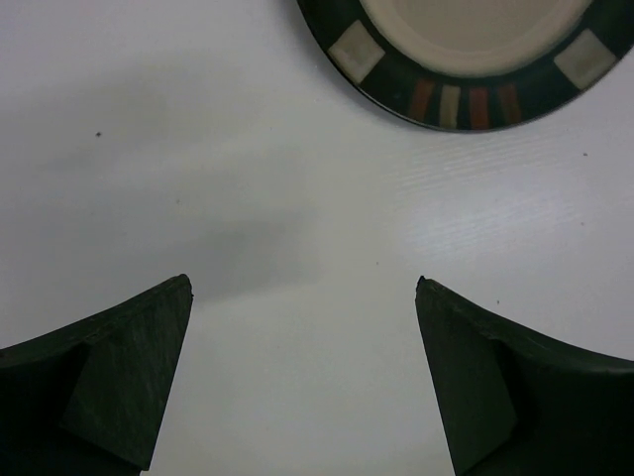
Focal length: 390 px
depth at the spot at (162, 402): 124 mm
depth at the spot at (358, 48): 221 mm
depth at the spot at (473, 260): 296 mm
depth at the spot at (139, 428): 107 mm
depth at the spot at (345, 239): 282 mm
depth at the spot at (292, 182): 264 mm
